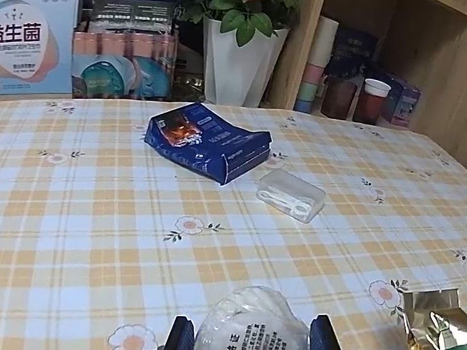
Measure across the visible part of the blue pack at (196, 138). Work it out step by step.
True span ~ 17.0 cm
Endpoints: (150, 119), (259, 164)
Apparent span = sqrt((259 - 150)**2 + (164 - 119)**2) = 118 px
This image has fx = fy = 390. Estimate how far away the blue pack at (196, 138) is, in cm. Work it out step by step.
Depth = focal length * true span / apparent span = 390 * 17.0 / 118 = 56.2 cm
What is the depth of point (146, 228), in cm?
40.5
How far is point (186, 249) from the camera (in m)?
0.394
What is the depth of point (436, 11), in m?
0.830
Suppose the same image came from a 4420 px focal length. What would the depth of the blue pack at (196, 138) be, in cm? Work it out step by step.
Depth = focal length * true span / apparent span = 4420 * 17.0 / 118 = 636.8 cm
